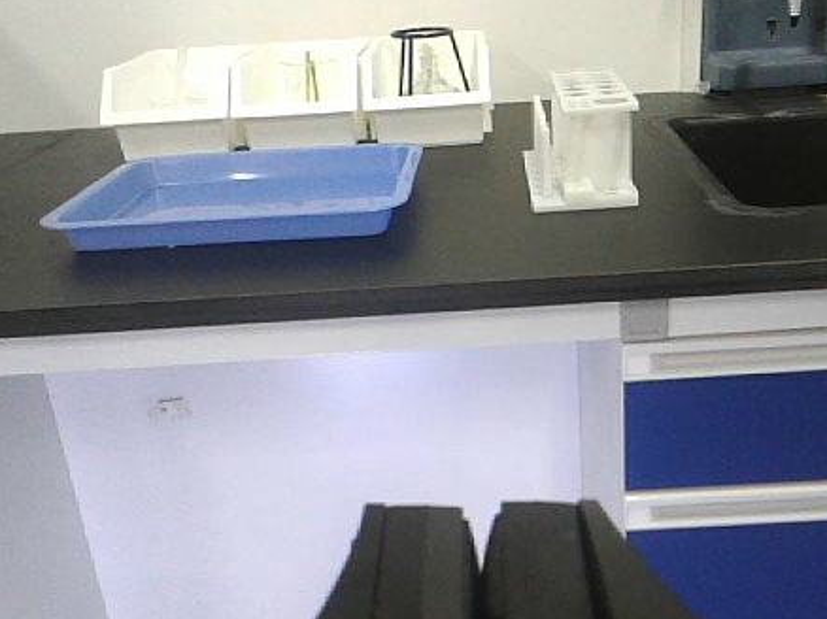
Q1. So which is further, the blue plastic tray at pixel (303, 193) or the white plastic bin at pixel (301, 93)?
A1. white plastic bin

